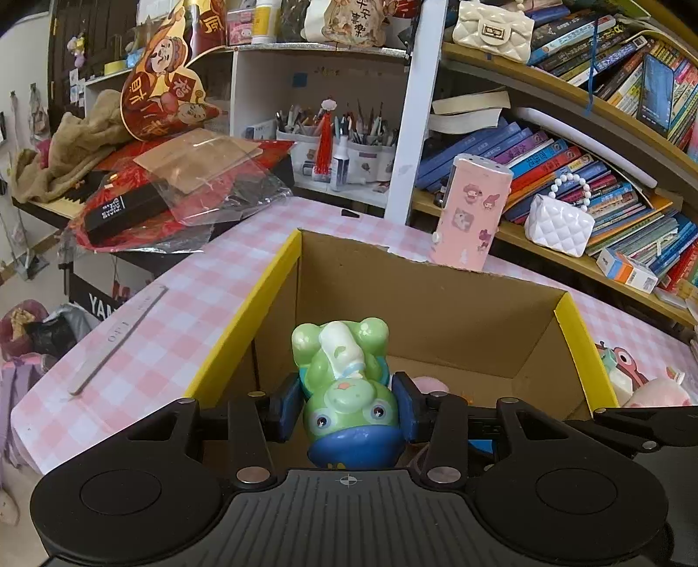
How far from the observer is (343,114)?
2.302 feet

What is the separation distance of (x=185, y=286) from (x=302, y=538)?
1.237 ft

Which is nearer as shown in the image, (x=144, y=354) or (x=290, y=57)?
(x=144, y=354)

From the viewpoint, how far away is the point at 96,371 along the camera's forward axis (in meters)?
0.245

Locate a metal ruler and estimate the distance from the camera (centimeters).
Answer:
[117, 335], 28.4 centimeters

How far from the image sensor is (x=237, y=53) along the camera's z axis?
52.6cm

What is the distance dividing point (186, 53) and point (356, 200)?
0.514 metres

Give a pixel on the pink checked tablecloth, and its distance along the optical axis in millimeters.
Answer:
[183, 296], 348 millimeters

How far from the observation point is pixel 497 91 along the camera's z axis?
0.437 meters

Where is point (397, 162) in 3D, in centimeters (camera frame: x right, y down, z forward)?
(7.9, -23.4, 50.8)

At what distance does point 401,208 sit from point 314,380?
18.74 inches

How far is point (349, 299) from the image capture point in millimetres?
284

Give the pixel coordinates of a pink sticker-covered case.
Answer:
(471, 209)

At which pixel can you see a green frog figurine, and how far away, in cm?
(344,379), 12.8 cm

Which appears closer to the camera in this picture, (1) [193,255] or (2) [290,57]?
(1) [193,255]

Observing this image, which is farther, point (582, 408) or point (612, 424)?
point (582, 408)

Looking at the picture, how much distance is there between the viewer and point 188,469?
0.189 ft

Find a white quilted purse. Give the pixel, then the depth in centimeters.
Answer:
(558, 225), 47.0 centimeters

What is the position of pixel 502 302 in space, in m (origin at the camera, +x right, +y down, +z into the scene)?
(0.129, 0.000, 0.256)

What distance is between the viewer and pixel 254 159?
1.754 ft

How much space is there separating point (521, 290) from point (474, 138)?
40.3cm

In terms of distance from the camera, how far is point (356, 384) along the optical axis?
124 mm

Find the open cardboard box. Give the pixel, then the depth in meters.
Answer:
[436,296], 0.266 meters
